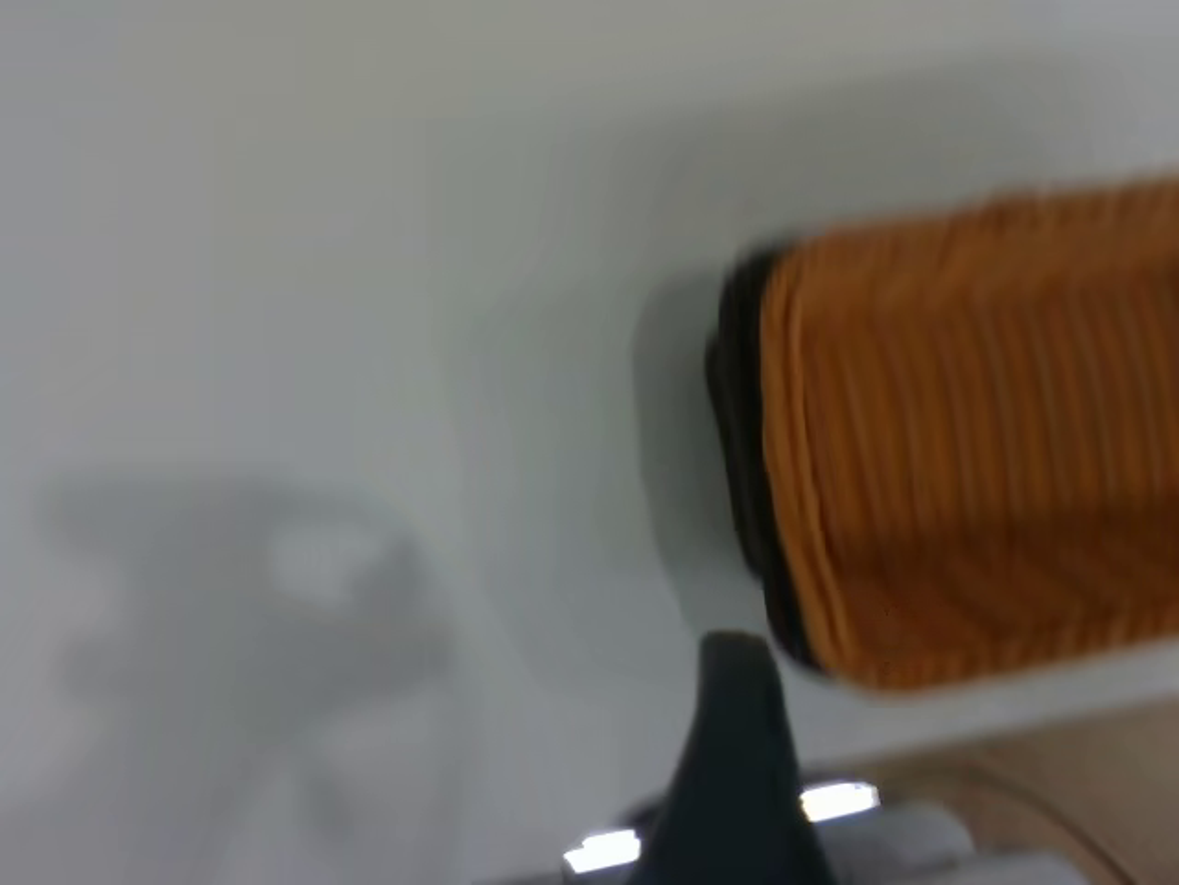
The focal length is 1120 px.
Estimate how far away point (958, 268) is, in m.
0.522
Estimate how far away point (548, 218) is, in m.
0.568
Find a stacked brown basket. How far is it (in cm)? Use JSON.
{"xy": [975, 445], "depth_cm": 57.0}
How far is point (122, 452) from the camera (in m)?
0.507
